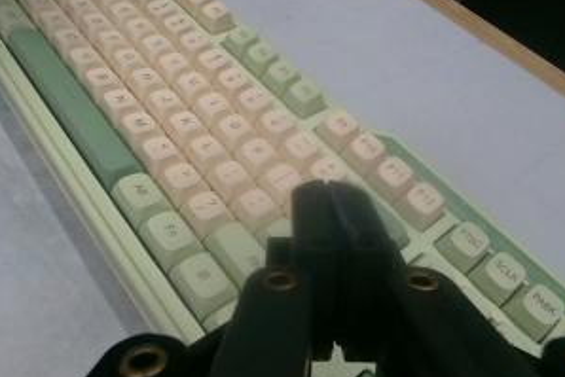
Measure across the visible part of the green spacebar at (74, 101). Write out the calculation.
True span ≈ 1.7 cm
Opposite edges: (56, 115), (87, 93)
Span in the image = √((87 - 56)² + (115 - 93)²) = 38 px
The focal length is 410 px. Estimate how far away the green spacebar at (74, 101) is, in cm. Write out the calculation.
Depth = focal length × true span / span in the image = 410 × 1.7 / 38 = 18.3 cm
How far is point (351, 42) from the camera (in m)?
0.34
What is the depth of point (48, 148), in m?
0.18
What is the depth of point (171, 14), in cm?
24.7
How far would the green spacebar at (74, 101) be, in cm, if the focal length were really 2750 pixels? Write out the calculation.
Depth = focal length × true span / span in the image = 2750 × 1.7 / 38 = 123.0 cm
